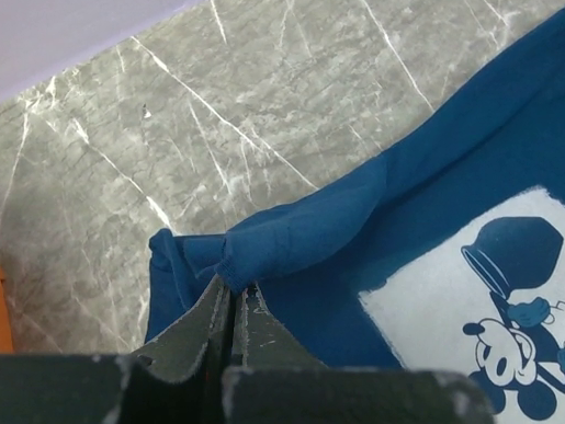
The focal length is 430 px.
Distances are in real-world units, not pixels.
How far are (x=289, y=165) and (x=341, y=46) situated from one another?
142 mm

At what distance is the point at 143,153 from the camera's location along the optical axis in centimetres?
36.8

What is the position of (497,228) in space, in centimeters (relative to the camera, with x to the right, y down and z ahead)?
(16.8, 1.3, 34.4)

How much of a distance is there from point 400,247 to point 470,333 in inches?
3.07

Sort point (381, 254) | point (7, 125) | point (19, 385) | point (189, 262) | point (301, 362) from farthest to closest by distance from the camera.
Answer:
point (7, 125)
point (381, 254)
point (189, 262)
point (301, 362)
point (19, 385)

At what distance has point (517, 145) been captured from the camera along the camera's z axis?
373 millimetres

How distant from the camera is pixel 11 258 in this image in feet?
1.065

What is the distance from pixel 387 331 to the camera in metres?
0.309

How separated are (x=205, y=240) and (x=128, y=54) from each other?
0.224 m

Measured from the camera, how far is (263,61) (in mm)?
413

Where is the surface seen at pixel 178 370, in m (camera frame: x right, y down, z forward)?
(-0.017, 0.026, 0.068)

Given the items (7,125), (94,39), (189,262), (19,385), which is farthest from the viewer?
(94,39)

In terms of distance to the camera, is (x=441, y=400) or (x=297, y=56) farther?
(x=297, y=56)

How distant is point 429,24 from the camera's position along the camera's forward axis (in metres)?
0.439

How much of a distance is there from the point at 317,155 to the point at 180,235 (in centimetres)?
13.4

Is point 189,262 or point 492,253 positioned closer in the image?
point 189,262

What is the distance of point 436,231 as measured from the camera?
1.119 ft

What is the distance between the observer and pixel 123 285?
0.319 meters

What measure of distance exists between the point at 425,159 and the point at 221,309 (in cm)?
29.1

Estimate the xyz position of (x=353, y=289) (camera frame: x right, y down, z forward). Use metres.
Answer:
(0.053, 0.058, 0.320)

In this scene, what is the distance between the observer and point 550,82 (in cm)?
38.2

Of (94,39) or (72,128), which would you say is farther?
(94,39)

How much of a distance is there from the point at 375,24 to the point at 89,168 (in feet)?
1.002
